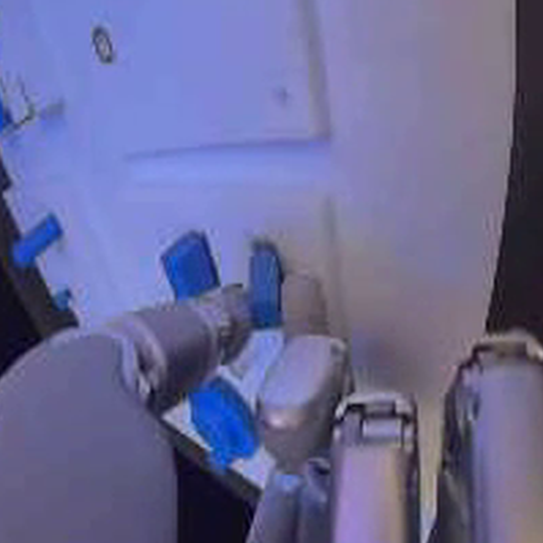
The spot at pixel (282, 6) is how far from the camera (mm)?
95
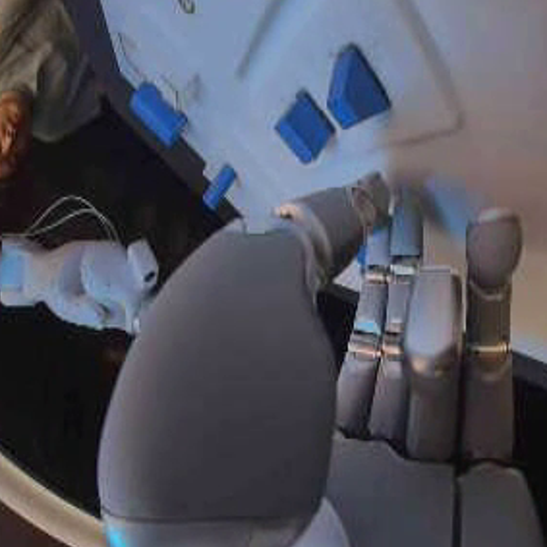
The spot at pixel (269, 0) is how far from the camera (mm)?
81
